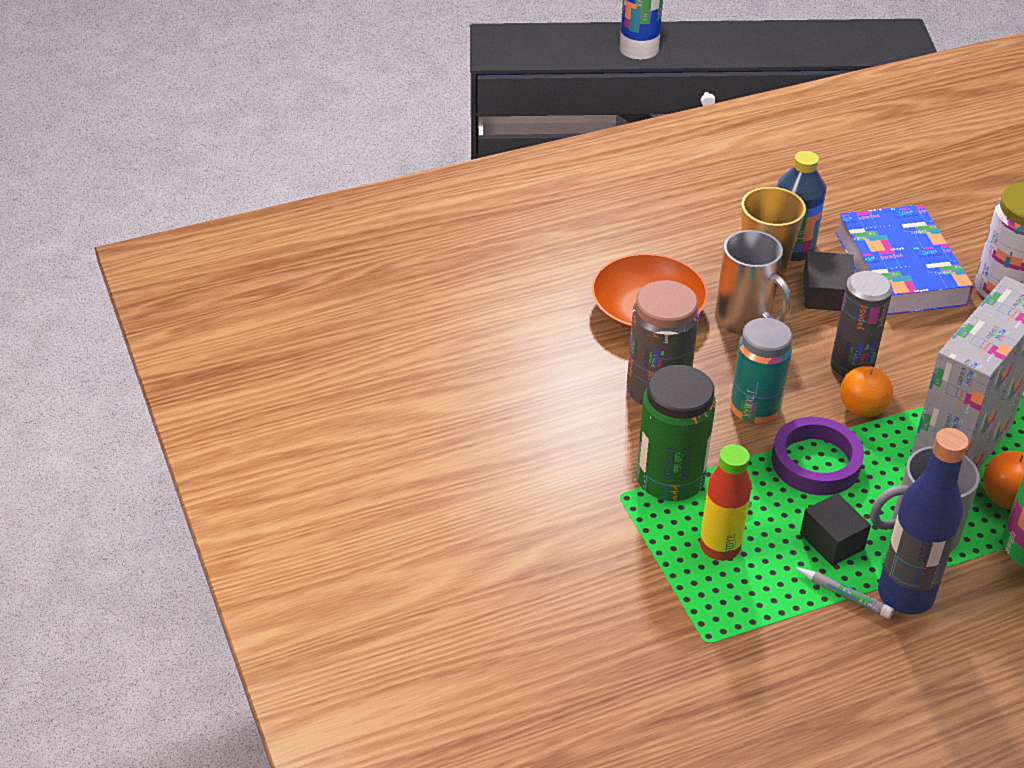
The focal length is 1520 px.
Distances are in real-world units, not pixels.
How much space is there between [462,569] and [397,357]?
0.34 meters

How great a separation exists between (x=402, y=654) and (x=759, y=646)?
365 millimetres

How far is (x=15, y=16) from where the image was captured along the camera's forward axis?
3.95 metres

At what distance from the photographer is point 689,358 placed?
1761mm

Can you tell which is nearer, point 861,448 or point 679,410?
point 679,410

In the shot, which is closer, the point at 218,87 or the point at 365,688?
the point at 365,688

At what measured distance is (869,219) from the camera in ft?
6.64

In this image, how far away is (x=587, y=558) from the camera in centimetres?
164.0

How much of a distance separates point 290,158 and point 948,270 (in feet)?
6.32

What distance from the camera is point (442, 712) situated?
1496mm

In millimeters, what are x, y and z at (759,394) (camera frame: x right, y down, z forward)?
(285, 12, 1751)

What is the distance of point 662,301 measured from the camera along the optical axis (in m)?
1.73

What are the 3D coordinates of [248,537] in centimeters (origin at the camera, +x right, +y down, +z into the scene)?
(-28.7, 16.7, 165.7)

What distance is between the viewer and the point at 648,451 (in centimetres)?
165.9

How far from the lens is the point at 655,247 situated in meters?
2.03

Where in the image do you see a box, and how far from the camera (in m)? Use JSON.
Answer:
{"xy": [979, 376], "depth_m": 1.567}

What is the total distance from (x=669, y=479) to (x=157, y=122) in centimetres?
230.4

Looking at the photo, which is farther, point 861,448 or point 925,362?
point 925,362
